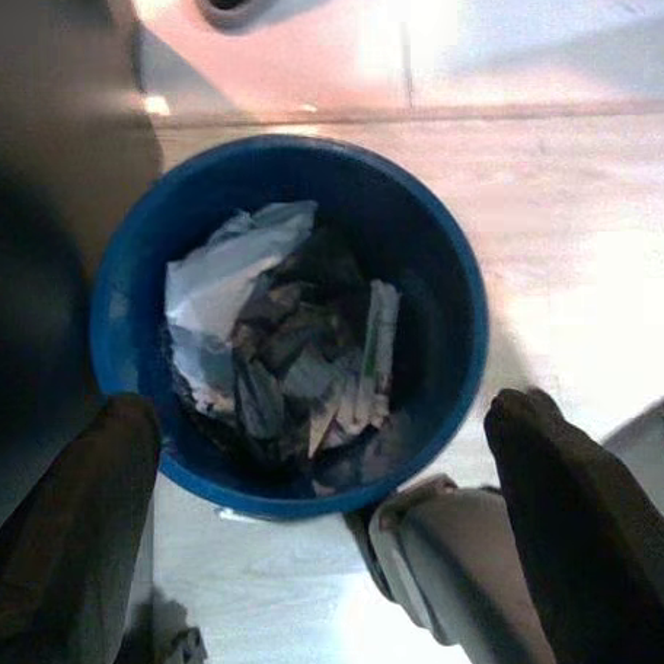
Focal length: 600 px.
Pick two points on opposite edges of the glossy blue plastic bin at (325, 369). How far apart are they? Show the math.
Actual size ≈ 28.2 cm
Endpoints: (176, 169), (408, 479)
Apparent size = √((408 − 176)² + (479 − 169)²) = 387 px
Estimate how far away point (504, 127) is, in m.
0.736
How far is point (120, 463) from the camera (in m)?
0.084
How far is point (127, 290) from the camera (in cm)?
45.0
